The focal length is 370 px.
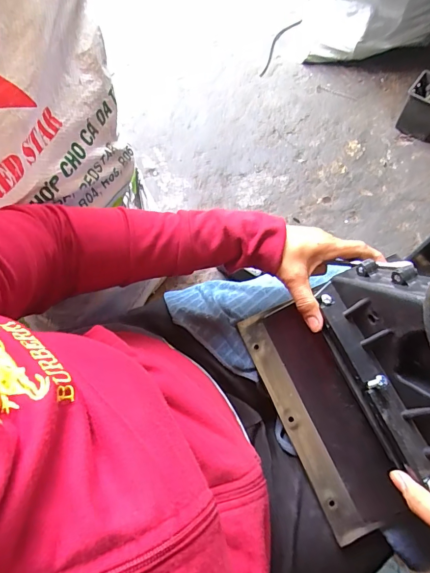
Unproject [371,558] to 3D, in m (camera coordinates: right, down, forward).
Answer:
(0.161, 0.277, 0.415)

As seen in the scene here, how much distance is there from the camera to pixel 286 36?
1.33 m

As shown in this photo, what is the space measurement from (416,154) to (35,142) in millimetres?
1145

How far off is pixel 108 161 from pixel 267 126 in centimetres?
84.6

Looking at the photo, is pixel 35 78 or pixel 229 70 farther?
pixel 229 70

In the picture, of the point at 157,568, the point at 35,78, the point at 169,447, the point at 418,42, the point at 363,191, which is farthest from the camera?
the point at 418,42

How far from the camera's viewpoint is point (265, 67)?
1.30 meters

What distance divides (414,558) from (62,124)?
1.940 ft

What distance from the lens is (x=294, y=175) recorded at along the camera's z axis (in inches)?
43.65

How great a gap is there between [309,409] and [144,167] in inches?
35.86

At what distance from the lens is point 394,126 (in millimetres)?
1176

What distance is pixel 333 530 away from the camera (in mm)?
399

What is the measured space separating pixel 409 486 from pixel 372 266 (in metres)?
0.19

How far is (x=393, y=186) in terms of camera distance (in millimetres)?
1092

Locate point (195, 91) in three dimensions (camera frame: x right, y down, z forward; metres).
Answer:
(-0.070, -0.685, 1.254)

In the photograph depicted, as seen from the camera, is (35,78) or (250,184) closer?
(35,78)

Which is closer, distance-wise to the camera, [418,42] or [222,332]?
[222,332]

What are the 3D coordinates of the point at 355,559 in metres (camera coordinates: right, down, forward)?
(0.139, 0.270, 0.402)

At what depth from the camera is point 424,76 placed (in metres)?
1.10

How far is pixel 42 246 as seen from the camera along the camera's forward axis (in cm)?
32.4

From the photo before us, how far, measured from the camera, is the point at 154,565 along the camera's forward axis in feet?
0.57

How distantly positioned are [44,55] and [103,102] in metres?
0.10

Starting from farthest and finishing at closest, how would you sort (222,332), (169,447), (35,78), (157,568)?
(222,332), (35,78), (169,447), (157,568)
